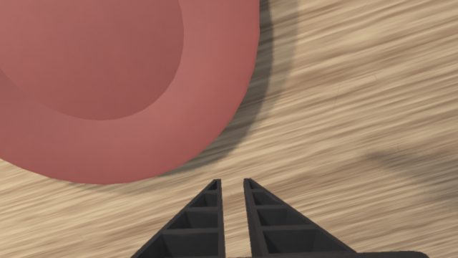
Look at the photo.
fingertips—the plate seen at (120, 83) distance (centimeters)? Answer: 12.0 cm
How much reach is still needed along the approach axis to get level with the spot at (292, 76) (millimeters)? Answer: 83 mm
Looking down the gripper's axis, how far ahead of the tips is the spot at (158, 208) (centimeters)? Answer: 8.2 cm
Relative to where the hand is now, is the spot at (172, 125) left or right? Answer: left
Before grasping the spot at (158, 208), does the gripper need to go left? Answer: yes
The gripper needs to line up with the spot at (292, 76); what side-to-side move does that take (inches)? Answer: right: 2.1 in
